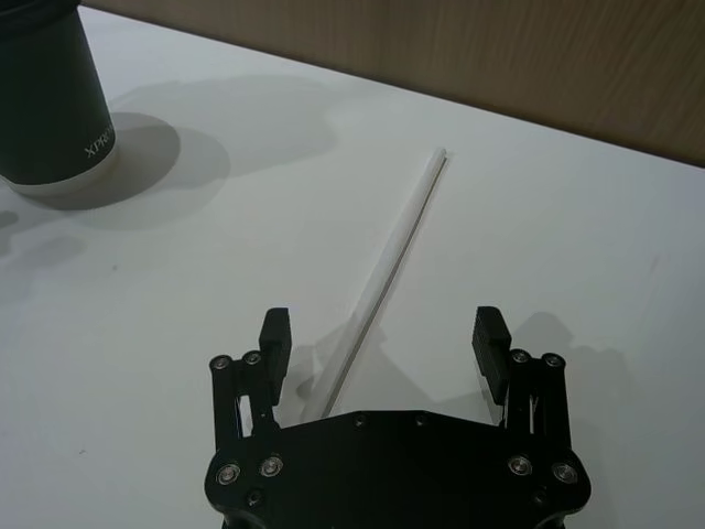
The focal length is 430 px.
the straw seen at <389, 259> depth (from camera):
22.7 centimetres
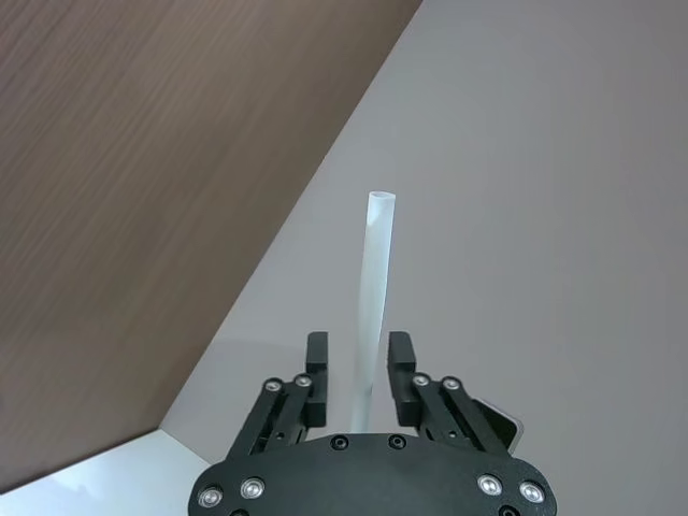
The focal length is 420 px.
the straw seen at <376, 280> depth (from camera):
15.3 centimetres
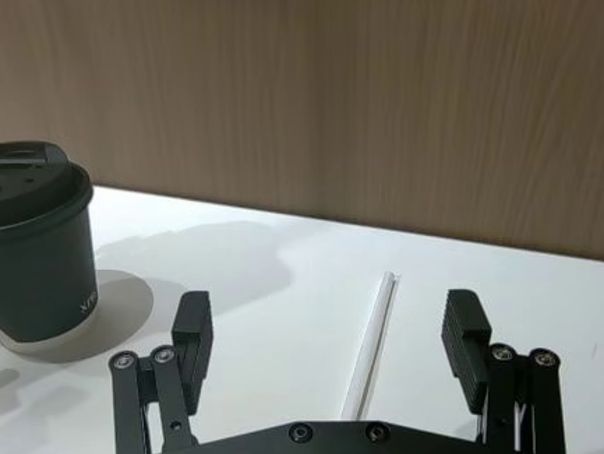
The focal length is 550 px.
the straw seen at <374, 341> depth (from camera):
35.1 centimetres
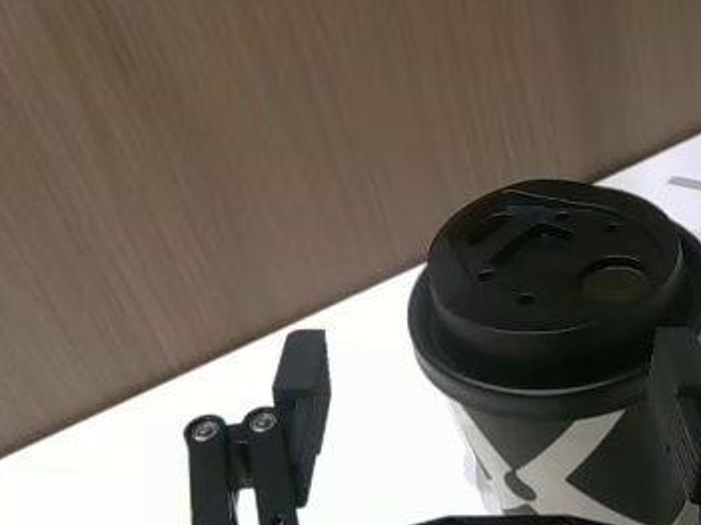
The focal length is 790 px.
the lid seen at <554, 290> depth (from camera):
19.8 centimetres
